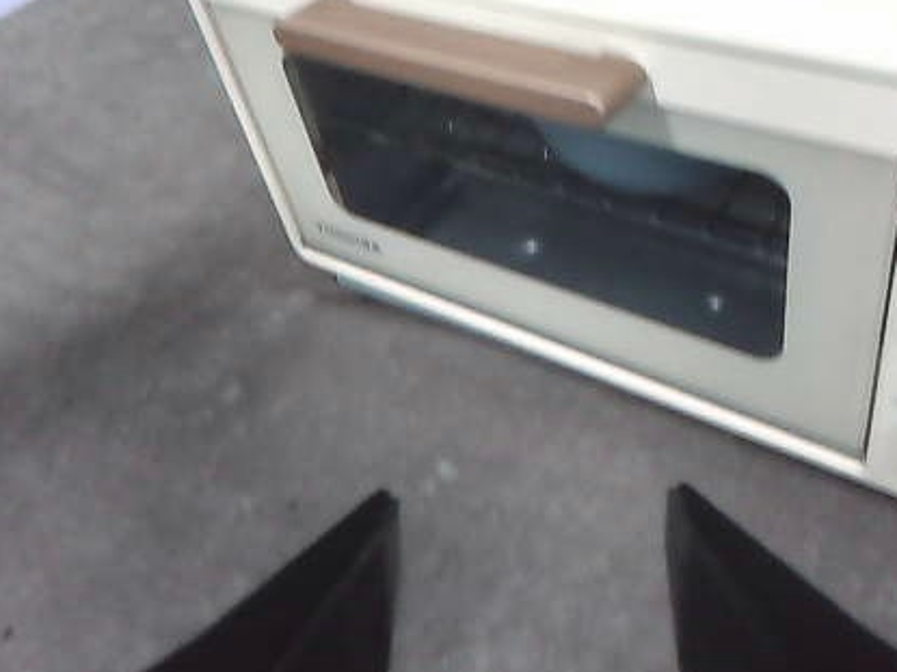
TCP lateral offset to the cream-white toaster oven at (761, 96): Right by 6.7 cm
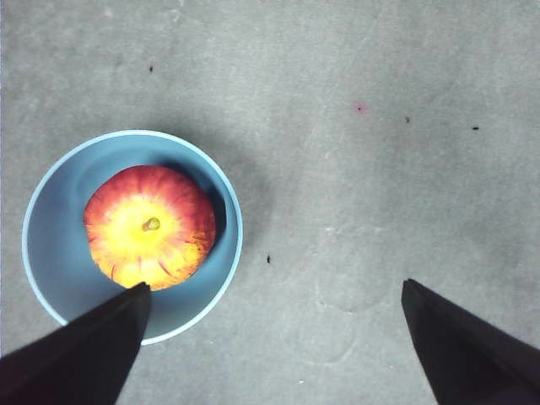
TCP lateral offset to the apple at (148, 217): Left by 7.0 cm
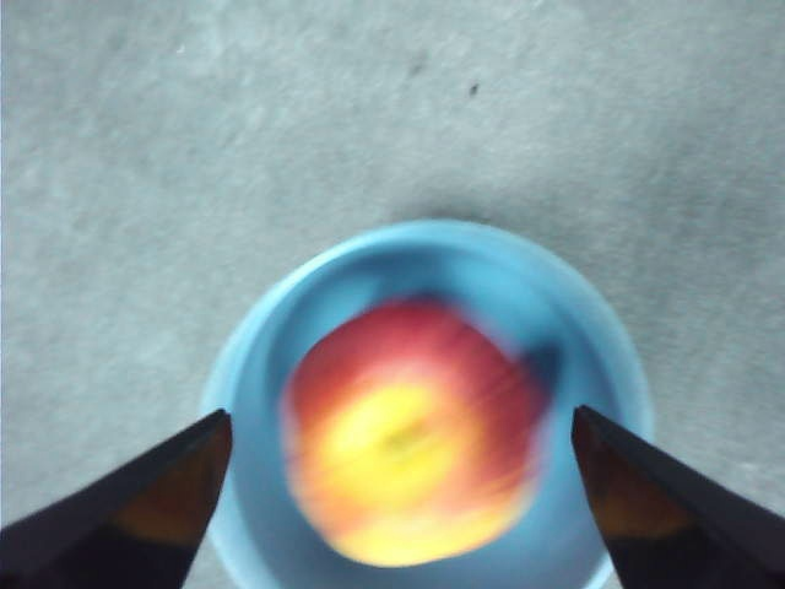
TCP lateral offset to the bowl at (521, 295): Right by 3.8 cm
